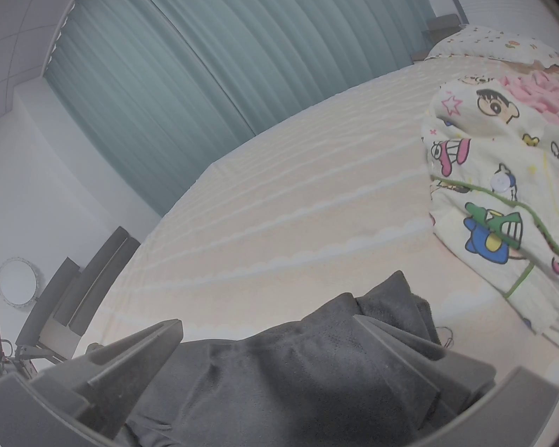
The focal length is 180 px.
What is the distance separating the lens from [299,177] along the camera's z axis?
0.326 metres

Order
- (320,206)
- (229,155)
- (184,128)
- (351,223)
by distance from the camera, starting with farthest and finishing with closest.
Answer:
(184,128) → (229,155) → (320,206) → (351,223)

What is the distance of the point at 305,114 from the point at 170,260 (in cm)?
83.6

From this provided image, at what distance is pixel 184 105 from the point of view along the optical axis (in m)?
1.242

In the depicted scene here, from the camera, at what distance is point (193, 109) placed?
1267 millimetres

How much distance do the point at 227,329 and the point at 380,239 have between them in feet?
0.560

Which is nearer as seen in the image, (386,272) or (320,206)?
(386,272)

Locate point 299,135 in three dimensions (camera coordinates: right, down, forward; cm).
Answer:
(6.7, -27.2, 54.1)

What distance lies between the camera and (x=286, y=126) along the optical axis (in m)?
0.788

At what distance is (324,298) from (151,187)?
237.4 cm

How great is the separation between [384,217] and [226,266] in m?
0.202

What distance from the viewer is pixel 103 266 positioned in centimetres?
127.8

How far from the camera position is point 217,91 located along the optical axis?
3.807 feet

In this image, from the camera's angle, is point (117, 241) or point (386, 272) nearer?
point (386, 272)

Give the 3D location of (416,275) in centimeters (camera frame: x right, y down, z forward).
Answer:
(10.3, 3.7, 11.7)

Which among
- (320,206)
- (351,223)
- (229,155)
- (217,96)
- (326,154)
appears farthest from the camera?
(217,96)

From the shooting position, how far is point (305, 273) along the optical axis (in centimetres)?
17.2

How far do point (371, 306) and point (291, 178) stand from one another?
0.275 meters

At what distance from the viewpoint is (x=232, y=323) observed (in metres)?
0.165

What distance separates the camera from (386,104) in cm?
39.0

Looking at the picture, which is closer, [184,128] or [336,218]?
[336,218]

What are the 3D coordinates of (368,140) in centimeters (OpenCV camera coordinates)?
(16.2, -14.8, 29.8)

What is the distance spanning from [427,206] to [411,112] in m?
0.284
